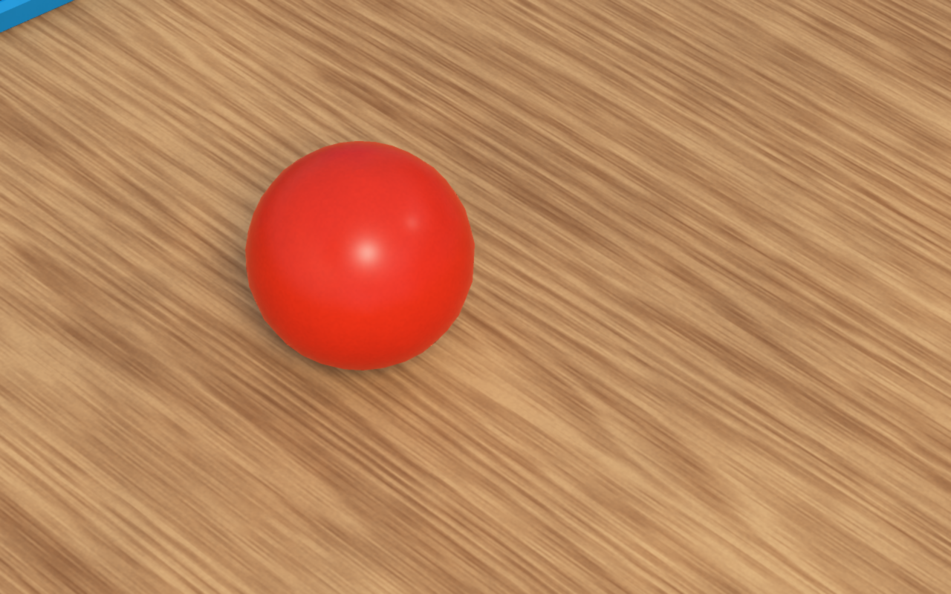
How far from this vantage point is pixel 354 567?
42.0 cm

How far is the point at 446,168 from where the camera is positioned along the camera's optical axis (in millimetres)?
491

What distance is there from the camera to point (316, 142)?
49.4 cm

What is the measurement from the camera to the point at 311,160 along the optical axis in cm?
43.3

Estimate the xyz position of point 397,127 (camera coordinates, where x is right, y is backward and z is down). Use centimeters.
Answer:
(-1.7, -49.8, -3.6)

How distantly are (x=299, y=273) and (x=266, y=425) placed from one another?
3.4 centimetres

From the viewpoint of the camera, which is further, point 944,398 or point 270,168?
point 270,168

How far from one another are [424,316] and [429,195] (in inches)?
0.87

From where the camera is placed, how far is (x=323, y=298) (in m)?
0.424

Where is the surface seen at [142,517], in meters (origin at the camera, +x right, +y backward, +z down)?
(-0.060, -0.426, 0.040)

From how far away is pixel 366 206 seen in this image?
1.388 feet

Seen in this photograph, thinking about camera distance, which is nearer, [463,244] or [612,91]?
[463,244]

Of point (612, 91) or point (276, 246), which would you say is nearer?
point (276, 246)

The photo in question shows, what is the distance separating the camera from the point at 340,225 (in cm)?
42.2

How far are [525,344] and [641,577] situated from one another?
0.058 meters

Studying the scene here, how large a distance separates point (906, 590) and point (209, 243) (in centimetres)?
15.4

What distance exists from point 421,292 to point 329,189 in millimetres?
25

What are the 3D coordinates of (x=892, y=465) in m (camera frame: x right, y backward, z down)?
(0.078, -0.440, 0.031)

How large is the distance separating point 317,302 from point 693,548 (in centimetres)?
8.1

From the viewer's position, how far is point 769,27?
1.722ft

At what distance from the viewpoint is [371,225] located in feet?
1.384
